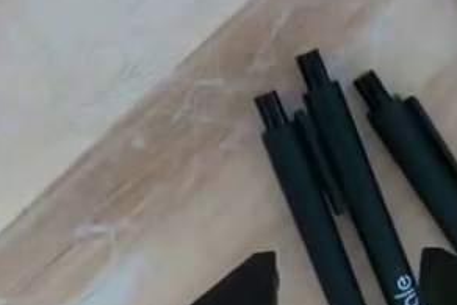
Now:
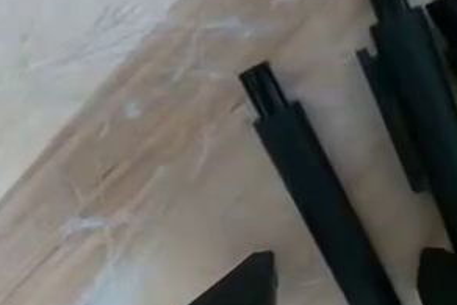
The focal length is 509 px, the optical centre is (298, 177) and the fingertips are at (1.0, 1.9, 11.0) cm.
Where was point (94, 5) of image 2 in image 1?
[116, 64]
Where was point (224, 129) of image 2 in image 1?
[209, 158]
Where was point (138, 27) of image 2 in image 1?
[148, 81]
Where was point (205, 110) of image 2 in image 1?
[195, 144]
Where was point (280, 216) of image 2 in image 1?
[250, 221]
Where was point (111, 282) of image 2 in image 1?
[113, 275]
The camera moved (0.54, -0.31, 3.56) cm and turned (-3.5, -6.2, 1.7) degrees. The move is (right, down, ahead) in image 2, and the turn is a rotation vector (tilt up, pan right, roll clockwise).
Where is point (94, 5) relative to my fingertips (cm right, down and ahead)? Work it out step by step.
Same point in image 1: (116, 64)
Lens distortion: small
Without the rotation = (116, 64) rotated by (3.5, 6.2, -1.7) degrees = (170, 40)
Shift in x = 170 − 94 = 76 px
Pixels from centre = 170 − 298 = -128 px
Depth = (focal length × move right − pixels from centre × move ahead) / shift = (509 × 0.54 − (-128) × 3.56) / 76 = (274.86 − (-455.68)) / 76 = 730.54 / 76 = 9.6 cm
Right of the camera = (x − centre x) × depth / focal length = (94 − 298) × 9.6 / 509 = -3.8 cm
Down from the camera = (y − centre y) × depth / focal length = (5 − 177) × 9.6 / 509 = -3.2 cm
Offset = (right, down, depth) − fingertips = (-3.8, -3.2, 9.6) − (1.0, 1.9, 11.0) = (-4.8, -5.1, -1.4) cm
Would the fingertips close on that exact spot? no
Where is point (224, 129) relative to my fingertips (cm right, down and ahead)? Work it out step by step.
Same point in image 1: (209, 158)
Lens distortion: small
Without the rotation = (209, 158) rotated by (3.5, 6.2, -1.7) degrees = (264, 129)
Shift in x = 264 − 224 = 40 px
Pixels from centre = 264 − 298 = -34 px
Depth = (focal length × move right − pixels from centre × move ahead) / shift = (509 × 0.54 − (-34) × 3.56) / 40 = (274.86 − (-121.04)) / 40 = 395.9 / 40 = 9.9 cm
Right of the camera = (x − centre x) × depth / focal length = (224 − 298) × 9.9 / 509 = -1.4 cm
Down from the camera = (y − centre y) × depth / focal length = (129 − 177) × 9.9 / 509 = -0.9 cm
Offset = (right, down, depth) − fingertips = (-1.4, -0.9, 9.9) − (1.0, 1.9, 11.0) = (-2.4, -2.8, -1.1) cm
Would the fingertips close on that exact spot? no
